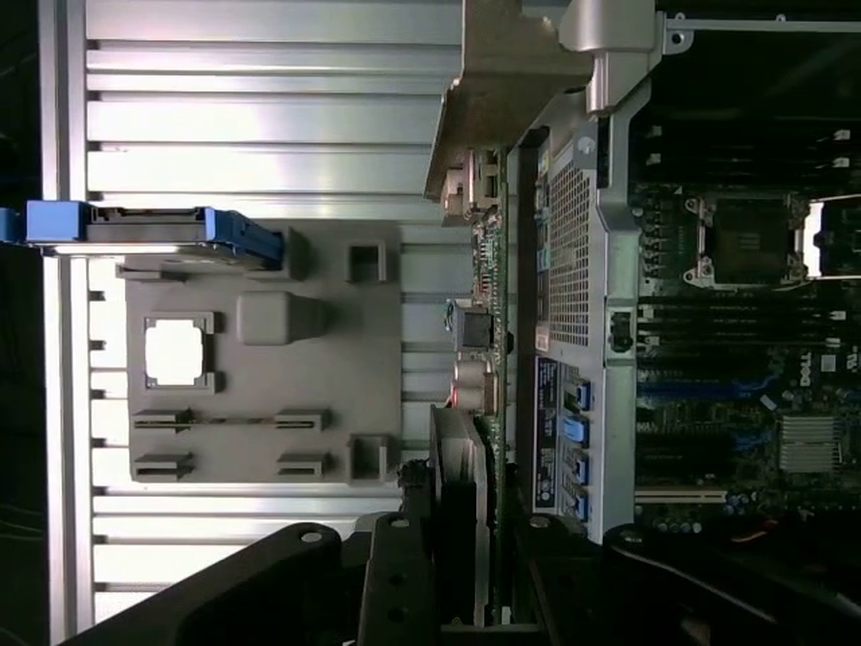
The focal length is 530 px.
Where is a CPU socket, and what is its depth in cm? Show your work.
Pixel: (748, 234)
Endpoints: (697, 242), (802, 242)
Size in pixels = 802 - 697 = 105 px
True size ≈ 8.1 cm
Depth = focal length * true size / size in pixels = 530 * 8.1 / 105 = 40.9 cm
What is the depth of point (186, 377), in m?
0.406
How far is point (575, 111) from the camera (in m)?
0.346
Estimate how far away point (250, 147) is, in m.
0.423
